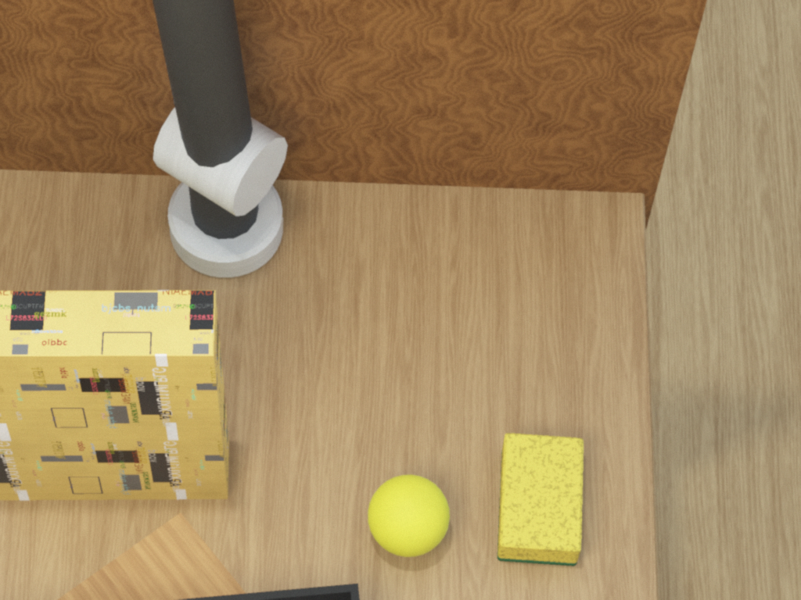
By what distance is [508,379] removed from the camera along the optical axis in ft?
6.087

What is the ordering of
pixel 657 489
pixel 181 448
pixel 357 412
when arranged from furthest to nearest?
1. pixel 657 489
2. pixel 357 412
3. pixel 181 448

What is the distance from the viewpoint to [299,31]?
1740 mm

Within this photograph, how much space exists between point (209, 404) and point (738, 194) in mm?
1384

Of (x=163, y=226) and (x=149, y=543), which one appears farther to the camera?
(x=163, y=226)

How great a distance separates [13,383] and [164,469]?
0.187 metres

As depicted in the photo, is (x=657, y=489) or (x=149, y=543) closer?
(x=149, y=543)

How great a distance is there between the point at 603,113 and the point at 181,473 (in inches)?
18.50

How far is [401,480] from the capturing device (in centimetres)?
174.2

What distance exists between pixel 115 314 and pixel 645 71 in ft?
1.642

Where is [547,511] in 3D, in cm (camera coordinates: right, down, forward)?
(12.0, 17.3, 176.0)

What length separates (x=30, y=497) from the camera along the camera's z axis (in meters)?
1.782

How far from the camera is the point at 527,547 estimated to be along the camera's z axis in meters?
1.746

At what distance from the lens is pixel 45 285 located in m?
1.884

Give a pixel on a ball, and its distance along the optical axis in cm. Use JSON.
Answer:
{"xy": [408, 516], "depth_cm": 172.3}

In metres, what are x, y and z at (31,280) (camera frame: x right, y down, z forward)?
(-0.323, -0.017, 1.886)

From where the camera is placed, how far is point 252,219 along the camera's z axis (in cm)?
186.9

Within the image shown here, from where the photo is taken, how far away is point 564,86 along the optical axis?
5.905 feet
